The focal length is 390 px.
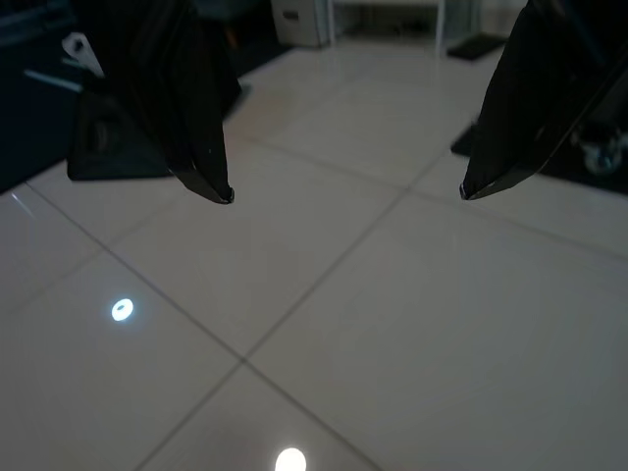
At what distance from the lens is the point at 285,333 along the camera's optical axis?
0.748 m

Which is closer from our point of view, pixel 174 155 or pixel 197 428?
pixel 174 155

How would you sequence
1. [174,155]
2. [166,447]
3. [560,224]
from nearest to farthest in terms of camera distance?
1. [174,155]
2. [166,447]
3. [560,224]

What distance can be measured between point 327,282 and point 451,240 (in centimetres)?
28.8

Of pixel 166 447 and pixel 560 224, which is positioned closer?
pixel 166 447

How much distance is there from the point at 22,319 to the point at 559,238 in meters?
1.216

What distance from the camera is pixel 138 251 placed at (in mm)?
1005

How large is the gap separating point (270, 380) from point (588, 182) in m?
0.856

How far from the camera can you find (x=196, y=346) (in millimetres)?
749

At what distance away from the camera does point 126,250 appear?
40.19 inches

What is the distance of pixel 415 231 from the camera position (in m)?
0.888

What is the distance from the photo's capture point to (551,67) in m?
0.074

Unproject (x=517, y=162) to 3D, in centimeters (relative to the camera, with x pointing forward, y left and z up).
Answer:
(8.6, -4.6, 1.8)

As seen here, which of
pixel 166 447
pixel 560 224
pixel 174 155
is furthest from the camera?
pixel 560 224

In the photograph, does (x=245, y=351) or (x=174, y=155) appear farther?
(x=245, y=351)

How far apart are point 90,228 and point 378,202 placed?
844 millimetres

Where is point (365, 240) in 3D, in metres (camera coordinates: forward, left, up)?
(0.892, -0.119, 0.001)

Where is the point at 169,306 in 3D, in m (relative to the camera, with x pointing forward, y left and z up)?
(0.834, 0.311, -0.141)

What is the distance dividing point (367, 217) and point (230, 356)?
0.456 metres

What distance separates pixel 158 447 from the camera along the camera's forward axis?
61.4cm

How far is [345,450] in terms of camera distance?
57.1 cm

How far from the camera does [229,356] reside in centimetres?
72.1

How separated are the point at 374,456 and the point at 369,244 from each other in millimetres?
444
